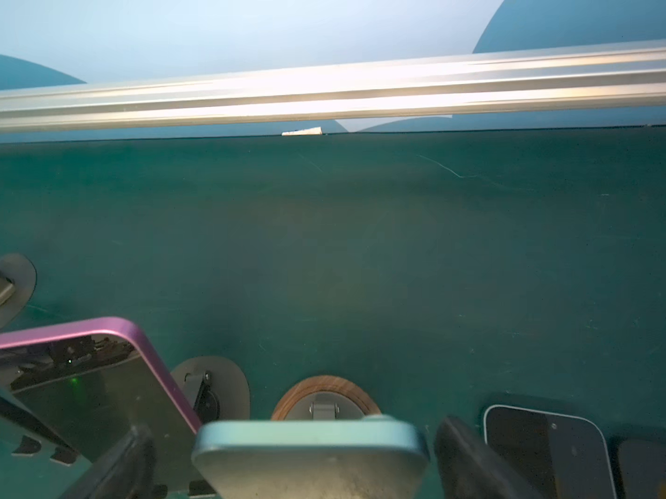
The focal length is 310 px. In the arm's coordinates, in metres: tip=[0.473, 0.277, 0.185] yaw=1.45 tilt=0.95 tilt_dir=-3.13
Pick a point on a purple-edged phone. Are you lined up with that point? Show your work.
Purple-edged phone: pixel (83, 371)
Spot straight below the gripper: (286, 436)
Offset right in the image ≈ -0.092 m
Offset up in the image ≈ 0.022 m
Image right, in the arm's axes = (cos(yaw), sin(yaw)) = (cos(1.45), sin(1.45)) = (0.121, 0.993)
Image up, in the arm's axes = (-sin(yaw), cos(yaw)) = (-0.993, 0.121)
Move = offset right · image right + offset up · image up = -0.092 · (0.121, 0.993) + 0.022 · (-0.993, 0.121) = (-0.033, -0.089) m
Goal = tip + move = (0.473, 0.277) + (-0.033, -0.089) = (0.440, 0.188) m
Distance to move = √((-0.033)² + (-0.089)²) = 0.095 m
Lined up (within 0.02 m)? 0.095 ≥ 0.02, so no
